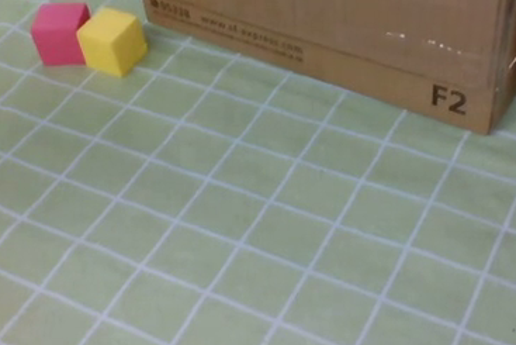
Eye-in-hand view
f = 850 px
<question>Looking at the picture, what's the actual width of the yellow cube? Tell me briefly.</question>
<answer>0.052 m or so.</answer>
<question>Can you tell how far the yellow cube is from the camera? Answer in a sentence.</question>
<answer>That's 0.637 m.</answer>
